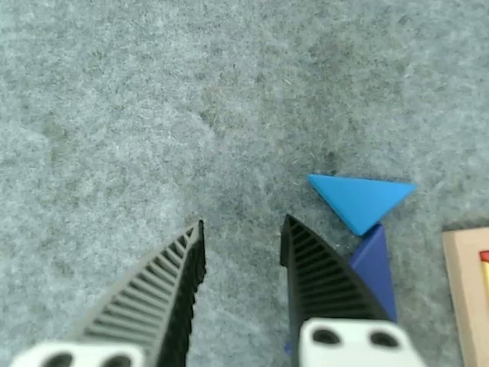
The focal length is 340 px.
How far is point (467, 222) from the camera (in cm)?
16.0
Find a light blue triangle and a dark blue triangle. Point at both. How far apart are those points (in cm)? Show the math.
Light blue triangle: pixel (361, 200), depth: about 15.0 cm
Dark blue triangle: pixel (369, 260), depth: about 14.5 cm
Difference across the image: about 2.5 cm
Depth difference = 15.0 - 14.5 = 0.5 cm
Distance = sqrt(difference across the image^2 + depth difference^2) = sqrt(2.5^2 + 0.5^2) = 2.5 cm
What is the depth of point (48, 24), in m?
0.169
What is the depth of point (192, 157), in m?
0.159
